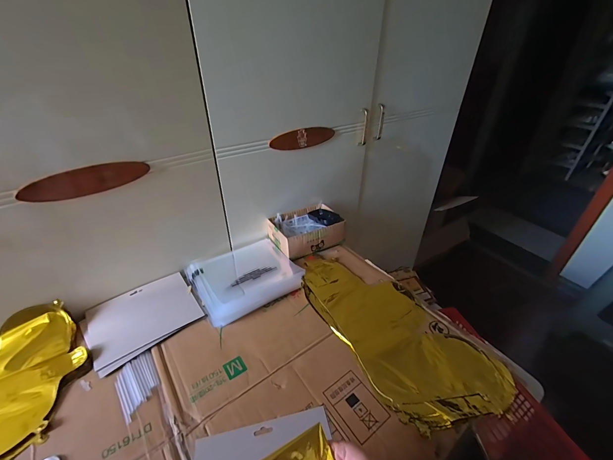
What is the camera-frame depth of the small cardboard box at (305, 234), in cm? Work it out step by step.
Edge pixels: (271, 240), (345, 221)
Actual size parallel to the image plane ≈ 21.4 cm
Size in the image = √((345 − 271)² + (240 − 221)²) = 76 px
Focal length ≈ 280 px
Depth = focal length × actual size ÷ size in the image = 280 × 21.4 ÷ 76 = 78.8 cm
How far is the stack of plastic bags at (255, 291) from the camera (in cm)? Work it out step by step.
Edge pixels: (208, 317), (303, 269)
Actual size parallel to the image plane ≈ 25.7 cm
Size in the image = √((303 − 208)² + (317 − 269)²) = 106 px
Depth = focal length × actual size ÷ size in the image = 280 × 25.7 ÷ 106 = 67.9 cm
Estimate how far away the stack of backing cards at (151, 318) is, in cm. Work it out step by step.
Edge pixels: (88, 349), (188, 288)
Actual size parallel to the image plane ≈ 24.2 cm
Size in the image = √((188 − 88)² + (349 − 288)²) = 117 px
Depth = focal length × actual size ÷ size in the image = 280 × 24.2 ÷ 117 = 57.9 cm
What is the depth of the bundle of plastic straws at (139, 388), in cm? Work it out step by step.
Edge pixels: (149, 351), (127, 424)
Actual size parallel to the image plane ≈ 12.7 cm
Size in the image = √((149 − 127)² + (424 − 351)²) = 76 px
Depth = focal length × actual size ÷ size in the image = 280 × 12.7 ÷ 76 = 46.8 cm
